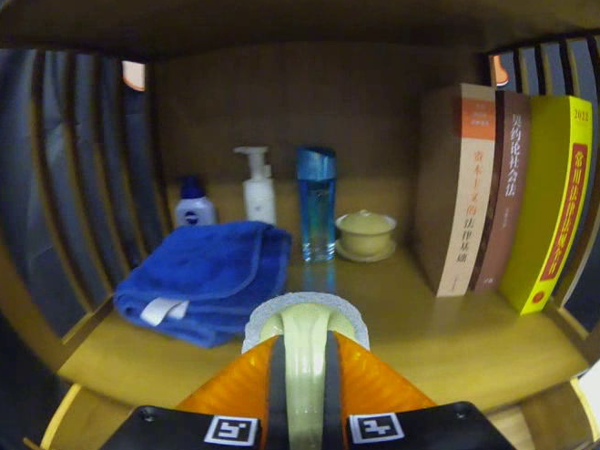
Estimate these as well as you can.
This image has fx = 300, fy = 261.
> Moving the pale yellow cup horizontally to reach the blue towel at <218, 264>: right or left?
left
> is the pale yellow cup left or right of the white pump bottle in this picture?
right
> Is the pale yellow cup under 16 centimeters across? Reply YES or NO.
YES.
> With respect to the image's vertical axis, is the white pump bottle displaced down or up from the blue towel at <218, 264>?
up
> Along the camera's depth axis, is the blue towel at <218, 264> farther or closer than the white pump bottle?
closer
